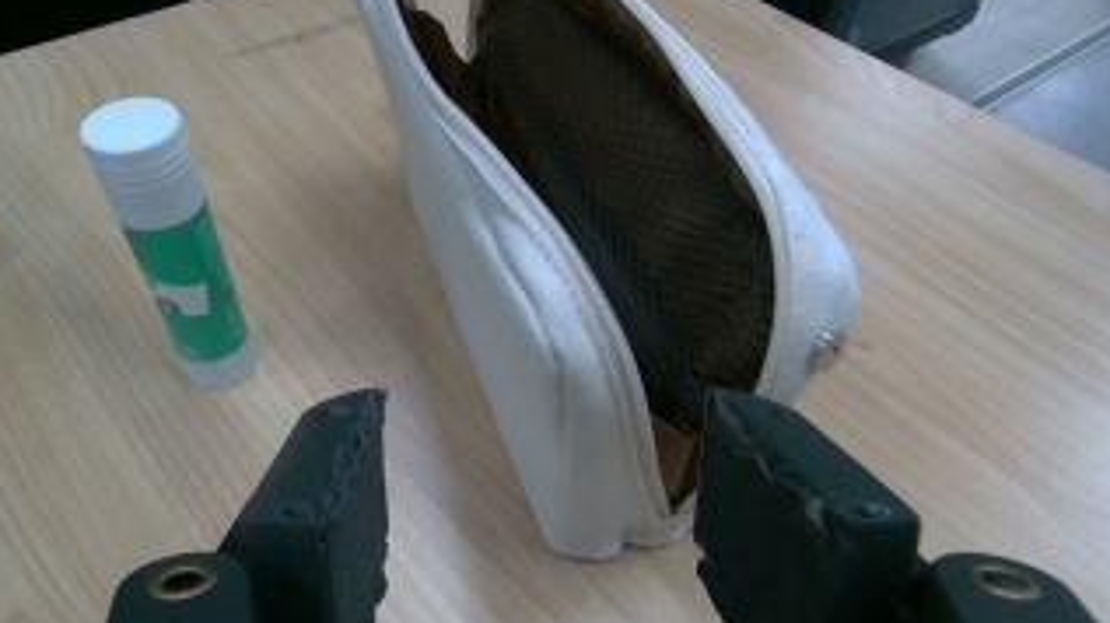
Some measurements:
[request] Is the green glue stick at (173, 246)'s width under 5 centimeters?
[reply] Yep.
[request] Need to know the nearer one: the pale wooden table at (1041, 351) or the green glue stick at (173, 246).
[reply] green glue stick
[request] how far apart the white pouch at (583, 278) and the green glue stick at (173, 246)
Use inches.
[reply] 4.8
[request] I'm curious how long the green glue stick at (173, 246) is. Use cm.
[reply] 9.7
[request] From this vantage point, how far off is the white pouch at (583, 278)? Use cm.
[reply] 16.1
